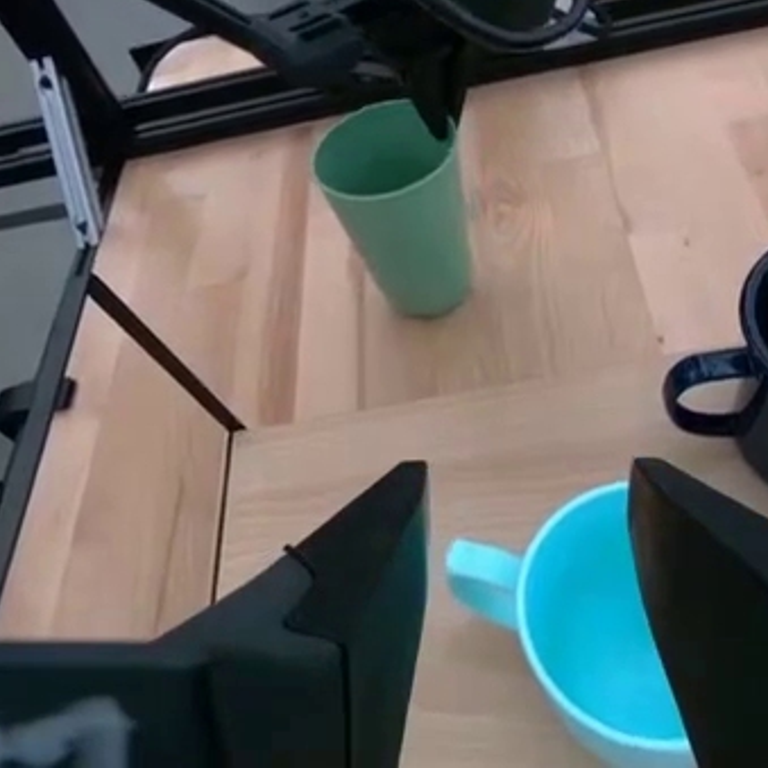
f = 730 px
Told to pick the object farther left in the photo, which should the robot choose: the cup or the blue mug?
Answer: the cup
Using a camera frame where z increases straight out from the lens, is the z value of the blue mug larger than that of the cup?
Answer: no
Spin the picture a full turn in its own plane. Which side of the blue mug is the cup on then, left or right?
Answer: left
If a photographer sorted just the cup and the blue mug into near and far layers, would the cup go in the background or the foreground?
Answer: the background
